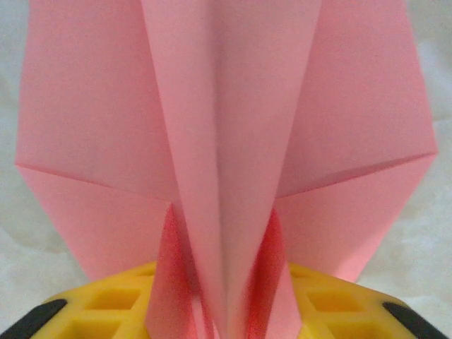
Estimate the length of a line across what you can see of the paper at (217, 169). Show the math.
True span ≈ 13.2 cm
Edges: (19, 169), (426, 169)
Span in the image = 426 − 19 = 407 px
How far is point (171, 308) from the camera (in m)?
0.076
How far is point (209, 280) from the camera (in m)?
0.084
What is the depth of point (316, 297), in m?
0.071
